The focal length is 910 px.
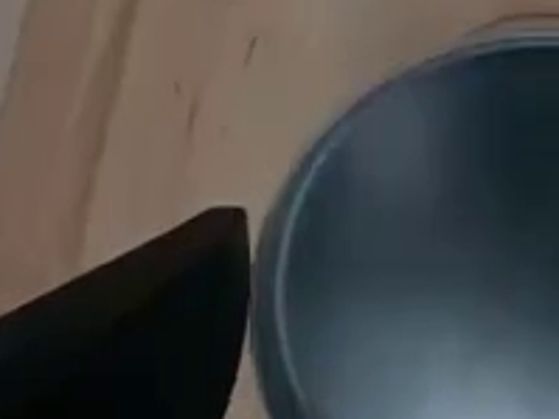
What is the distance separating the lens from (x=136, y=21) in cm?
20.7

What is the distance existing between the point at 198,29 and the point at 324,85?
1.19 inches

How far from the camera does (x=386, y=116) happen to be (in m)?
0.10

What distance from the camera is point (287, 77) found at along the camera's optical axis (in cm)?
20.0

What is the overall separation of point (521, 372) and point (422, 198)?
0.02 meters

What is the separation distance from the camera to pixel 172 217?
215mm

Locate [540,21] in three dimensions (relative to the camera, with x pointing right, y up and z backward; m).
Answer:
(0.054, 0.039, -0.182)

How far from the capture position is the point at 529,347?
0.10 metres

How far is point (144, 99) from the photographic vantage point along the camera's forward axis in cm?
21.0

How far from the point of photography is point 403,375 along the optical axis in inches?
3.92

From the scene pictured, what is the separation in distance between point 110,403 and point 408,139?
4.0 centimetres

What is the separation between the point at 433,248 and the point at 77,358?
40 mm

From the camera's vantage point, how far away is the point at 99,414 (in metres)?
0.08

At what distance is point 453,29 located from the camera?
188mm

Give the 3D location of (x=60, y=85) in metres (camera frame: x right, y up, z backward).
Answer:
(-0.047, 0.028, -0.215)

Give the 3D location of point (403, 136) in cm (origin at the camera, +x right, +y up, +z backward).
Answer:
(1.3, 0.8, -9.8)

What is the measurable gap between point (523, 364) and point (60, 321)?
0.153ft
